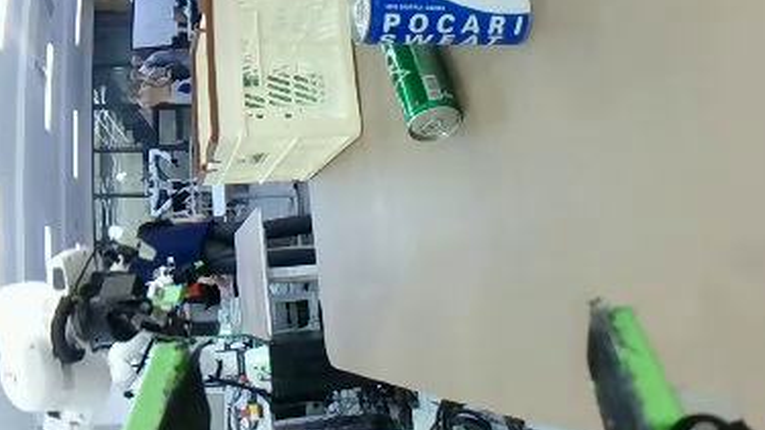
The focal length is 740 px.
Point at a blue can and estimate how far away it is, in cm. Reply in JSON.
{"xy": [441, 13], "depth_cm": 51.4}
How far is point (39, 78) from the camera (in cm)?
496.1
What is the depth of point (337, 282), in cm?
115.5
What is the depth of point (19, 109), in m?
4.86
